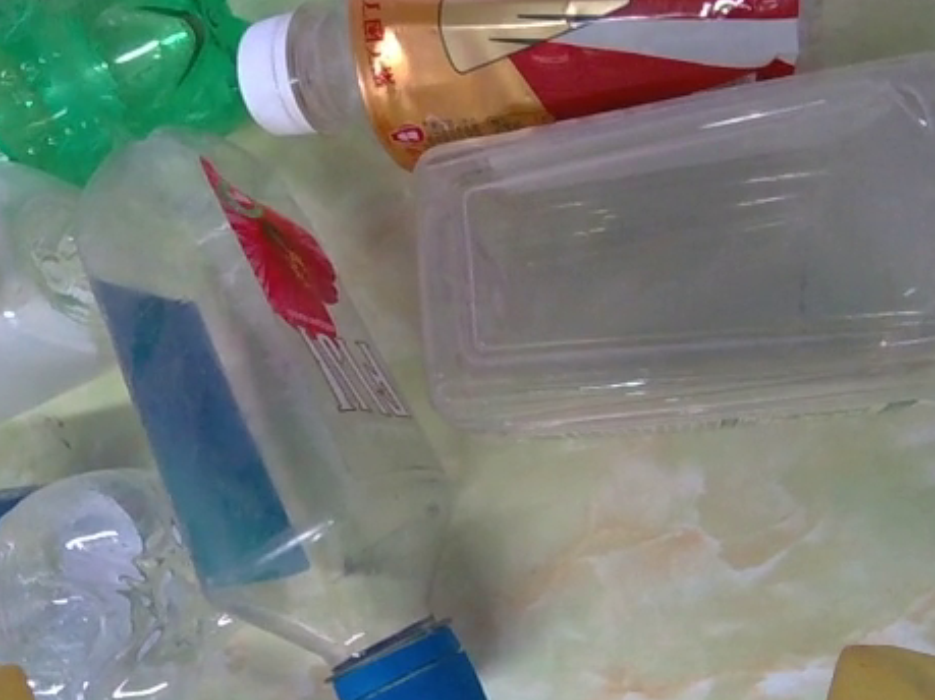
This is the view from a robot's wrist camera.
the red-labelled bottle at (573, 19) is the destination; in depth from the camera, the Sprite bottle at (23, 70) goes closer
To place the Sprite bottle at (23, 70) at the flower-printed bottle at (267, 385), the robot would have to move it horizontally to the right in the image.
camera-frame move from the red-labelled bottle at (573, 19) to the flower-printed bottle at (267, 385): 2.4 in left, 2.7 in down and 0.9 in forward
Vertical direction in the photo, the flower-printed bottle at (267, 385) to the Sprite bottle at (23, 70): up.
